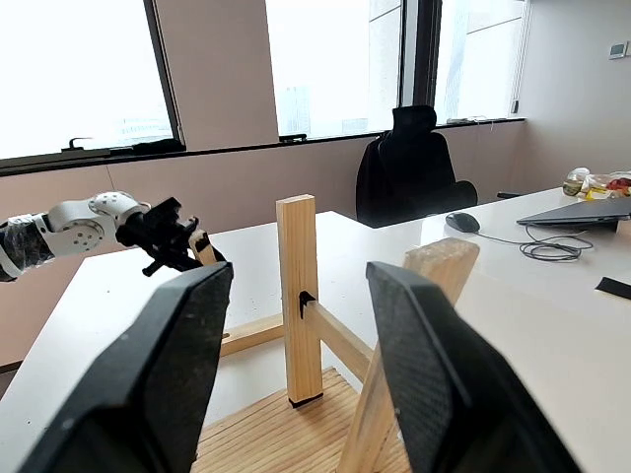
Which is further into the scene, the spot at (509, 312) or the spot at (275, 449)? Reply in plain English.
As for the spot at (509, 312) and the spot at (275, 449), the farther away is the spot at (509, 312).
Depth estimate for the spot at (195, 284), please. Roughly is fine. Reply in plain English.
The distance between the lens and the spot at (195, 284) is 8 cm.
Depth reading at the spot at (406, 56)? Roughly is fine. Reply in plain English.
From where the picture was taken, the spot at (406, 56) is about 194 cm away.
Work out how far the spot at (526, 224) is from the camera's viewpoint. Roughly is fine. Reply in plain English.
The spot at (526, 224) appears at a camera distance of 80 cm.
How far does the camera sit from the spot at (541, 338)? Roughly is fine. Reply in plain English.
The estimated depth of the spot at (541, 338) from the camera is 41 cm.
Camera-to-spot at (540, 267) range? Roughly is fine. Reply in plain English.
The distance between the camera and the spot at (540, 267) comes out to 59 cm.
